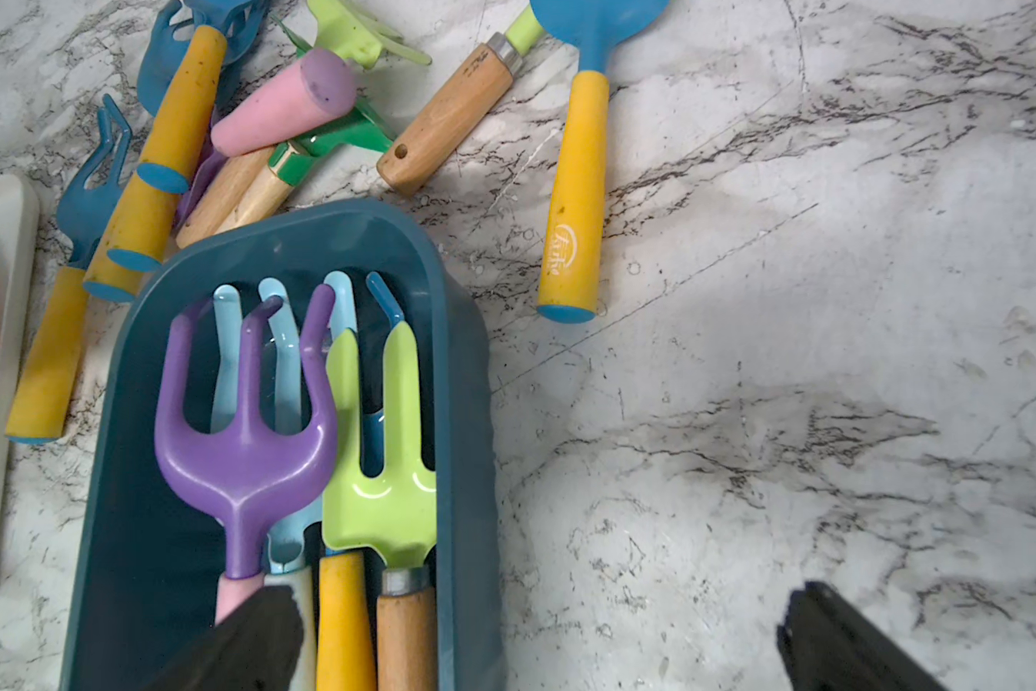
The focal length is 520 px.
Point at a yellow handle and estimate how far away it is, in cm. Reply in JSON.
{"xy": [577, 202], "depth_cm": 21.7}
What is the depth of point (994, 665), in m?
0.160
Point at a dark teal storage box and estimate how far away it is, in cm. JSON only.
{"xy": [152, 552], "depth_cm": 22.5}
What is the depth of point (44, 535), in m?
0.315
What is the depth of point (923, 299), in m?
0.189
